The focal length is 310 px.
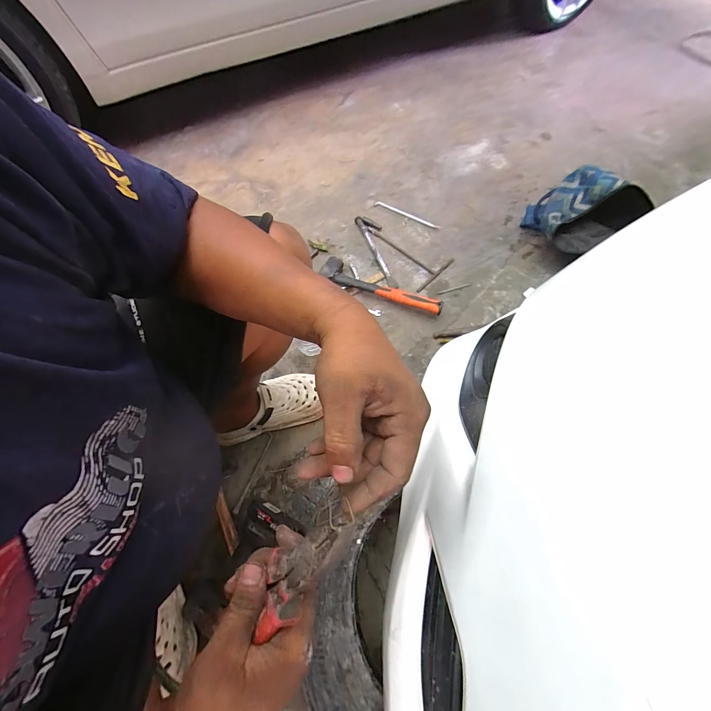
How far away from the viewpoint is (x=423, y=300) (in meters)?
0.884

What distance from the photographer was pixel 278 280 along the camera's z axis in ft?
0.879

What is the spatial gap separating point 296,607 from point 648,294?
0.417 metres

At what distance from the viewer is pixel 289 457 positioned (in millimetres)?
743

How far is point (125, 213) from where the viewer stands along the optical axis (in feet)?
0.707

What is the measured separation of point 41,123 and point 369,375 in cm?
23.2

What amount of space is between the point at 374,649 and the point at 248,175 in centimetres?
148.9

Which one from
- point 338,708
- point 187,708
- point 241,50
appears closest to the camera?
point 187,708

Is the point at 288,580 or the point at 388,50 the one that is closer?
the point at 288,580

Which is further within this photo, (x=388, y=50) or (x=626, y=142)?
(x=388, y=50)

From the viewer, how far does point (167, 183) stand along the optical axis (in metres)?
0.273

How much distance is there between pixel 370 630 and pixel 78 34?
5.529 feet

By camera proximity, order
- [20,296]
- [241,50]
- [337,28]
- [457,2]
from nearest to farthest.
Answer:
[20,296] < [241,50] < [337,28] < [457,2]

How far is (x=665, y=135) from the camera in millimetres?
1469

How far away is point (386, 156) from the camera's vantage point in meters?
1.328

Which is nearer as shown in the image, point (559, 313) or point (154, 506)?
point (154, 506)

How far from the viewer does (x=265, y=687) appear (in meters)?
0.204

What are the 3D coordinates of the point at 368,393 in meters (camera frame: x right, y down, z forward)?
(0.009, 0.026, 0.207)

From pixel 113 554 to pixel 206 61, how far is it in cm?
172.2

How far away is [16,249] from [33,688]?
0.917 ft

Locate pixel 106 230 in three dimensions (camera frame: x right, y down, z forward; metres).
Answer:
(-0.161, -0.080, 0.198)

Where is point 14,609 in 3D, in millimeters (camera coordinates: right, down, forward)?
(-203, 151, 183)

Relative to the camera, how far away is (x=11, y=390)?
6.01 inches
